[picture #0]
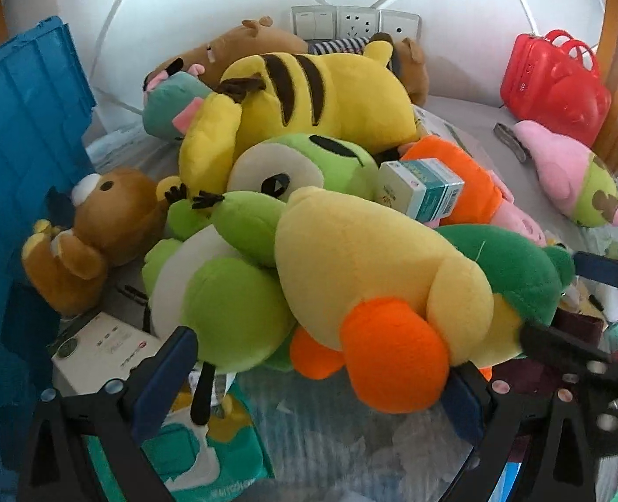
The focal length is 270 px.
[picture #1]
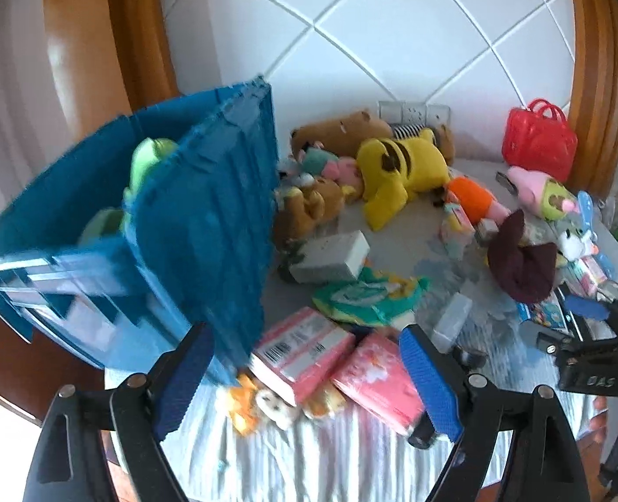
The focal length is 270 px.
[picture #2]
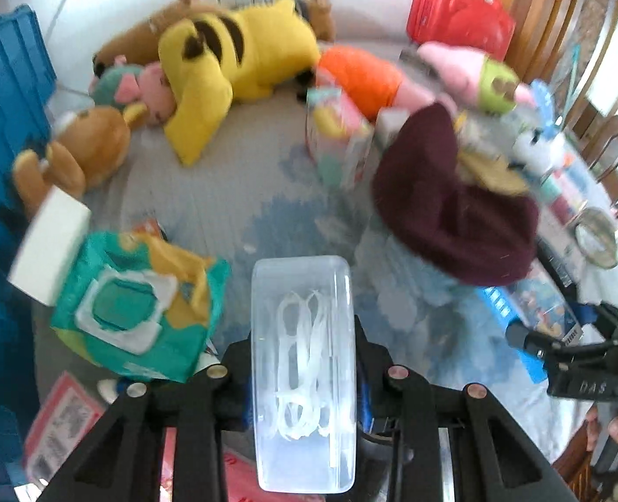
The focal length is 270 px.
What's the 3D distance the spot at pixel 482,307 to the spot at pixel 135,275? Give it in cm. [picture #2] about 30.8 centimeters
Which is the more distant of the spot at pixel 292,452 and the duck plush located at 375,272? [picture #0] the spot at pixel 292,452
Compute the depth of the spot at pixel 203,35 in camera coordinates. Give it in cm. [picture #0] about 35.6 centimeters
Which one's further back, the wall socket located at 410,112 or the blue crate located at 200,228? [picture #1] the wall socket
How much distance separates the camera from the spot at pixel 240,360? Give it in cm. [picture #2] about 8.3 centimeters
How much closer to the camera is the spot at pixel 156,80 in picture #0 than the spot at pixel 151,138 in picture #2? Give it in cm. 4.4 centimeters
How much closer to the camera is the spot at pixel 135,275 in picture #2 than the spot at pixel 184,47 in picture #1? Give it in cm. 40.5 centimeters
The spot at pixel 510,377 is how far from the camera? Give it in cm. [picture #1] about 28.7 centimeters
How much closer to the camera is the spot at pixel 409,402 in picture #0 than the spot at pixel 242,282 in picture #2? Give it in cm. 14.7 centimeters
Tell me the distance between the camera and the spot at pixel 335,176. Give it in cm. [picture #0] about 16.7 centimeters
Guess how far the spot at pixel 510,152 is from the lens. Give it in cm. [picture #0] about 36.5 centimeters
